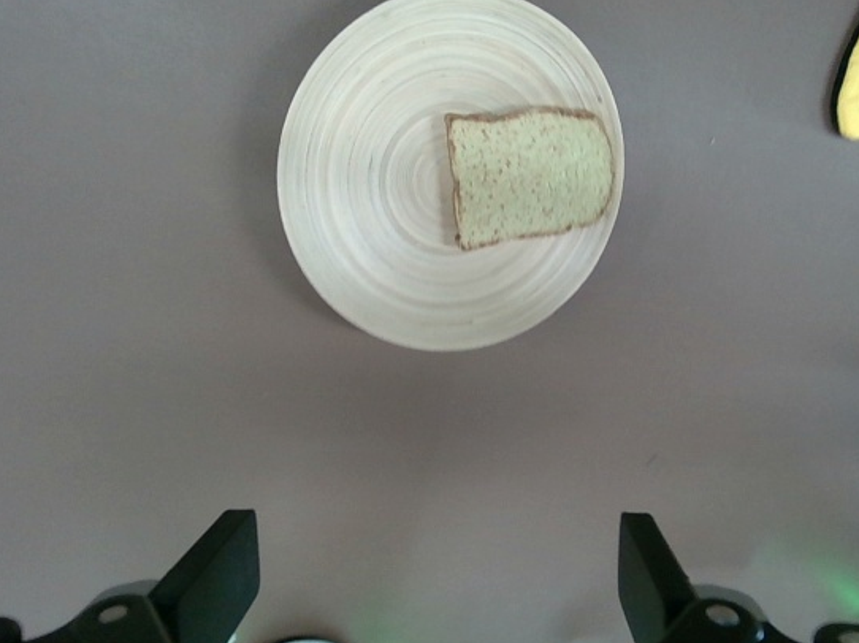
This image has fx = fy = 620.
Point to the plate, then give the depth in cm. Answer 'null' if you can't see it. [377, 168], 52.2 centimeters
